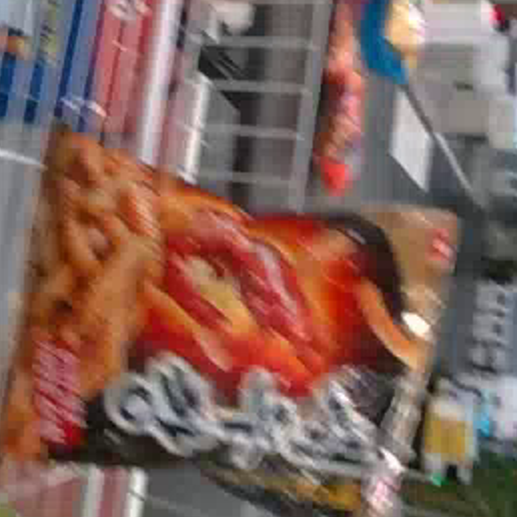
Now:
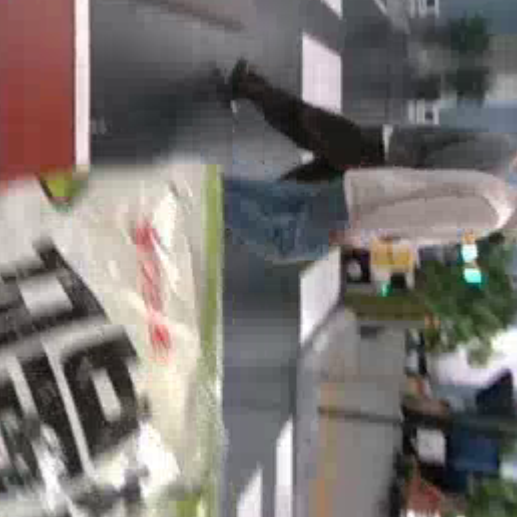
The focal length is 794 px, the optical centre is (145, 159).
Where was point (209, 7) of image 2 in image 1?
hidden
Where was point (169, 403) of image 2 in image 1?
out of view
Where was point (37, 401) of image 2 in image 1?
out of view
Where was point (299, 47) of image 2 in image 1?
hidden
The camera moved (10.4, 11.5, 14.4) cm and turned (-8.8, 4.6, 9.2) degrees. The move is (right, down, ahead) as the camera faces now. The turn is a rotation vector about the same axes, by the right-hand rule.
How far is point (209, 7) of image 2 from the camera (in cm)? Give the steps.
In image 1: hidden, so can't triangulate
Estimated depth ≈ 142.2 cm
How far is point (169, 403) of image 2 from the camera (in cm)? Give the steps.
In image 1: out of view, so can't triangulate
Estimated depth ≈ 25.6 cm
